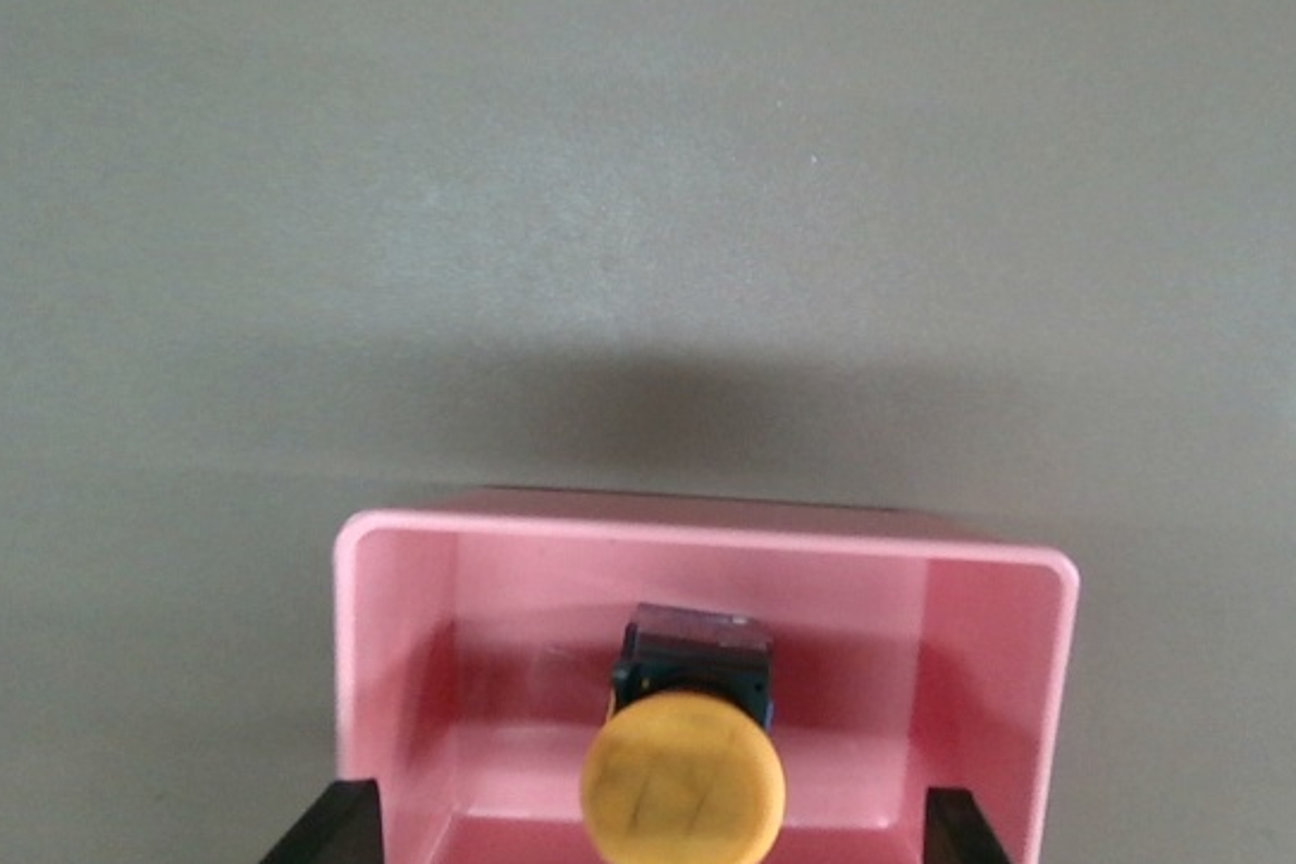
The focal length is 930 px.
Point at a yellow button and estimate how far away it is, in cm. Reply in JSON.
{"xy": [681, 791], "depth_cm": 16.9}
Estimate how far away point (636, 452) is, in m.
0.241
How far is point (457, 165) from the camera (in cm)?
22.6
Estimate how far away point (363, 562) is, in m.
0.171
